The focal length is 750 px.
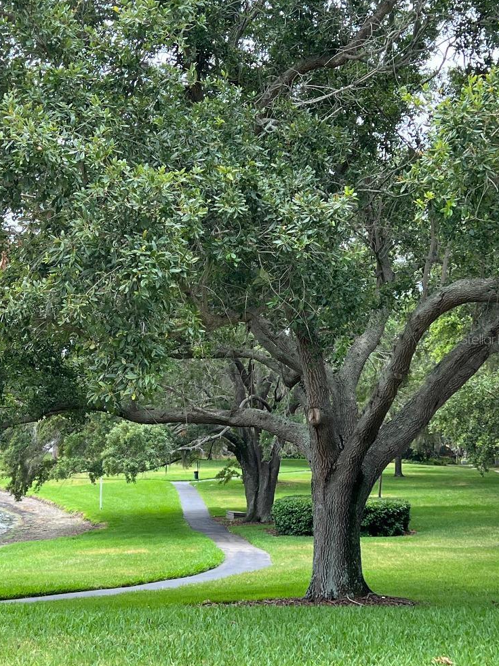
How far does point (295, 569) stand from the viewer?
1696 centimetres

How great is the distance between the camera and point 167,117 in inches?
318

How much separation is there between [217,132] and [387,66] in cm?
319

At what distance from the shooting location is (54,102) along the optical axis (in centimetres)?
749

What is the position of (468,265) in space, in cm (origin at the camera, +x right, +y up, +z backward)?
(314, 98, -1084)

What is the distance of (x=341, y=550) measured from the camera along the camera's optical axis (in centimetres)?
1135

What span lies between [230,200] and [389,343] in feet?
36.5

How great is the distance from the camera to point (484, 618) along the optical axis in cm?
883

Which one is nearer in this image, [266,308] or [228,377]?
[266,308]

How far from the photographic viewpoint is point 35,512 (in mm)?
38993

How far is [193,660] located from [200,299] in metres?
3.93

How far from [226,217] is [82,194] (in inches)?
54.7

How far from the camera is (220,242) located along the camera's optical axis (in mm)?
7230

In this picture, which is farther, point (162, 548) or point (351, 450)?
point (162, 548)

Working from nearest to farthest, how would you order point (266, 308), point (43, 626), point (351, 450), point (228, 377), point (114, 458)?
point (43, 626) < point (266, 308) < point (351, 450) < point (114, 458) < point (228, 377)

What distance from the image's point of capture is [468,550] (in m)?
21.2

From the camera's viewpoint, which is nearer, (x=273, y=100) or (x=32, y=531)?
(x=273, y=100)

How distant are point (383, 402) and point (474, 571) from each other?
7.99 meters

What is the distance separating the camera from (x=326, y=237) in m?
7.56

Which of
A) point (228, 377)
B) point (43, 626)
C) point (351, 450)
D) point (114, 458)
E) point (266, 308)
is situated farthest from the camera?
point (228, 377)

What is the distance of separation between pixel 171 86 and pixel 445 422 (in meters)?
20.7

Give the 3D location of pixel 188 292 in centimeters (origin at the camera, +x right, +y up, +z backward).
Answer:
(-69, 45, -843)

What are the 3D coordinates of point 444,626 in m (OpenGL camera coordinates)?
(2.04, -3.07, -7.87)
